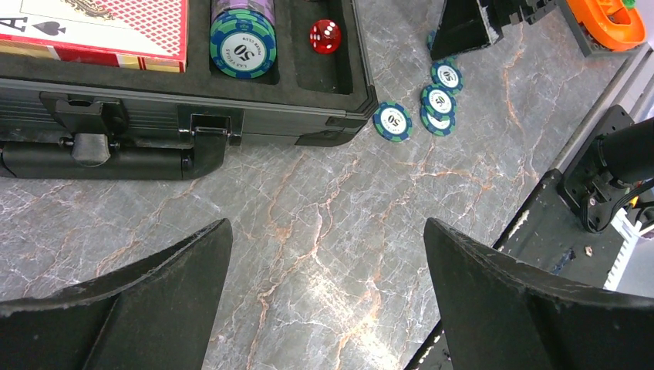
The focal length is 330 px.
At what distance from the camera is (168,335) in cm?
9.0

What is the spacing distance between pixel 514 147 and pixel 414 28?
0.168 metres

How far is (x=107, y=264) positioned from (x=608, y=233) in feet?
1.545

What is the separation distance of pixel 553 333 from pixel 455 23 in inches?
12.01

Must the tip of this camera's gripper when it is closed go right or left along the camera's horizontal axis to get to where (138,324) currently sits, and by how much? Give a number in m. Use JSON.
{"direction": "left", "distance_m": 0.043}

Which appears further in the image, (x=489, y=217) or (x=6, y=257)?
(x=489, y=217)

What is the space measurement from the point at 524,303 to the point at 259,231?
0.624 ft

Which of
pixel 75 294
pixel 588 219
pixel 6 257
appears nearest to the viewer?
pixel 75 294

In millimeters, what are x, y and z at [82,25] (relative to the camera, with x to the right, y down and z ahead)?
(-125, -80, 165)

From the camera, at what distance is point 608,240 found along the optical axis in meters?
0.361

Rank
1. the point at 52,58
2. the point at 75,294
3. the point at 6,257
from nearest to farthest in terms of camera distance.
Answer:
the point at 75,294
the point at 52,58
the point at 6,257

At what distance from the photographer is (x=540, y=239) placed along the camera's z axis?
330 mm

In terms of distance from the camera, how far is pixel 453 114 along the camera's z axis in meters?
0.330

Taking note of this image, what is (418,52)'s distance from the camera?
1.143 feet

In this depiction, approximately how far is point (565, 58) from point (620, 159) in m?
0.164

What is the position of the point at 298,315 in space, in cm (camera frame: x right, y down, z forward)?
(-2.3, 9.0, 23.1)

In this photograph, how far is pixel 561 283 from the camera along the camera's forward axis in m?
0.079

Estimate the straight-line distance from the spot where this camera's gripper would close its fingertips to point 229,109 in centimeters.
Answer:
9.2

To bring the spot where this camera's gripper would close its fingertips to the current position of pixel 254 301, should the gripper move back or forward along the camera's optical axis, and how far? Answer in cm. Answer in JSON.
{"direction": "forward", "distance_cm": 7.4}

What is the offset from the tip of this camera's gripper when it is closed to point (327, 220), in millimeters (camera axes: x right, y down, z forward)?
(-2, 8, 109)

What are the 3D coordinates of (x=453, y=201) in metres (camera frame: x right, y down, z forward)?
(0.112, 0.014, 0.307)

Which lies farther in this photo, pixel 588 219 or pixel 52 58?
pixel 588 219

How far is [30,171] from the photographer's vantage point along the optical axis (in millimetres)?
187

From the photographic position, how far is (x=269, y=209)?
245mm

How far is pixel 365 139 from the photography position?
293mm

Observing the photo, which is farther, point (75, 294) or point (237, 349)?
point (237, 349)

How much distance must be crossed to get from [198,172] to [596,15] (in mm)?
557
